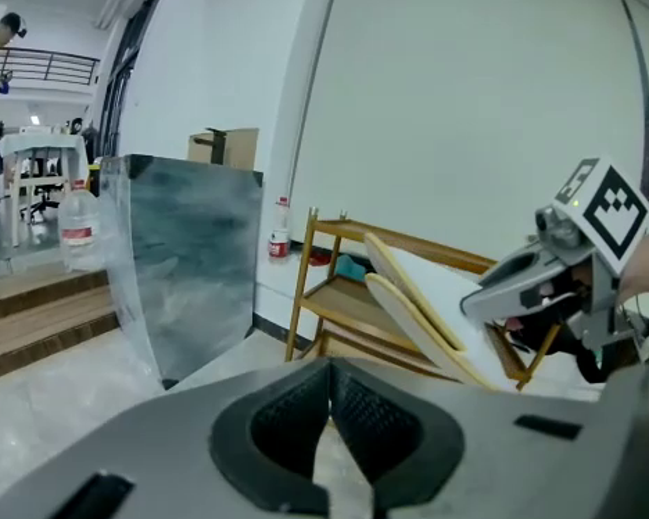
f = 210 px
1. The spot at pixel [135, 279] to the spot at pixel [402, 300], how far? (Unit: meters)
0.684 m
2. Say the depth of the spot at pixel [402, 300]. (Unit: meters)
0.192 m
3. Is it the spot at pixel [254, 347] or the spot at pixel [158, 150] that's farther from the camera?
the spot at pixel [158, 150]
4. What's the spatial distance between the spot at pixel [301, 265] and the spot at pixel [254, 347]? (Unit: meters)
0.654 m
